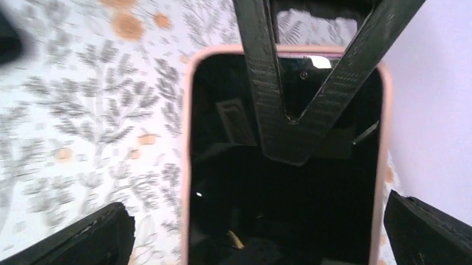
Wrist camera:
which way to nudge the arm for the phone at (306, 208), left or right
right
Range to the phone at (306, 208) (centimetres)? No need to be exact. Spell it out.
ten centimetres
